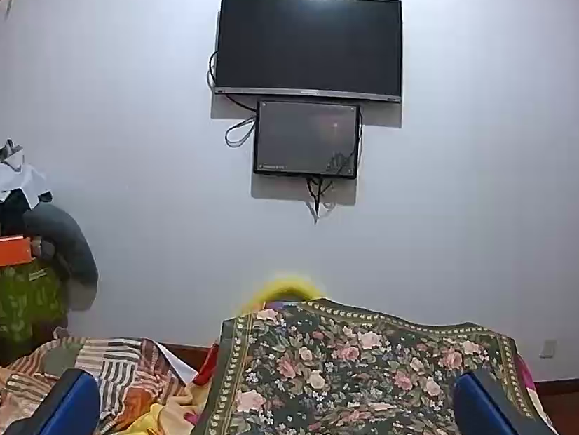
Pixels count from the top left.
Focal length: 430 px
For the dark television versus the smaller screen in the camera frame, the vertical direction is up.
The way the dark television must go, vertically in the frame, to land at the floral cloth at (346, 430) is down.
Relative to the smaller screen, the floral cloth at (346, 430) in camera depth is closer.
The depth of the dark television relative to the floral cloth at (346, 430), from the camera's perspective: farther.
